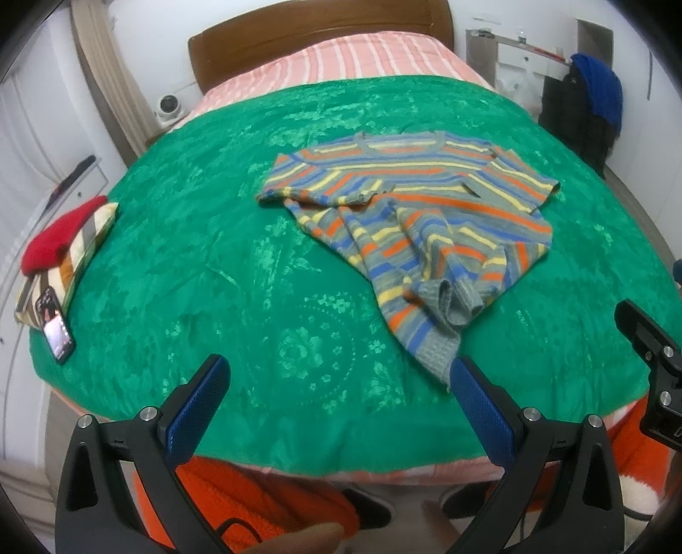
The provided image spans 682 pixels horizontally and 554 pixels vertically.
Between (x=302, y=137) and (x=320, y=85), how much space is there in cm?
52.6

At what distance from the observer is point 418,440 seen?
0.541 feet

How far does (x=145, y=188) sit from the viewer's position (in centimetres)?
51.3

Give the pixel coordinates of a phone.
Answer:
(56, 333)

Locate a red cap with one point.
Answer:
(56, 239)

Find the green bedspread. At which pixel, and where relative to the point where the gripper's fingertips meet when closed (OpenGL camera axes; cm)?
(213, 264), offset (-15.6, 5.0, -17.0)

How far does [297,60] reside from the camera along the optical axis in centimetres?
108.7

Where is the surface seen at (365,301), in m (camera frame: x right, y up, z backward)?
(0.026, -0.023, -0.240)

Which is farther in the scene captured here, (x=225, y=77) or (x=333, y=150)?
(x=225, y=77)

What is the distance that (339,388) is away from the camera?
0.657ft

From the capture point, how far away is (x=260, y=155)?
0.464 metres

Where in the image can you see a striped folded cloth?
(81,252)

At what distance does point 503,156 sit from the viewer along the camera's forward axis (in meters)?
0.342

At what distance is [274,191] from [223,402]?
0.266 metres

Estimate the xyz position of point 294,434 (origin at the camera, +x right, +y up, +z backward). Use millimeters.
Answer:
(-35, -129, -183)

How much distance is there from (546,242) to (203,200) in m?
0.522

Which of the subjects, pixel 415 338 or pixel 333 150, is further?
pixel 333 150

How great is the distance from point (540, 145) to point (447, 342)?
52.2 cm

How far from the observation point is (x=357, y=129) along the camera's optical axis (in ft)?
1.558

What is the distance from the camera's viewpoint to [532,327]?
193 millimetres

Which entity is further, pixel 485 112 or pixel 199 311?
pixel 485 112
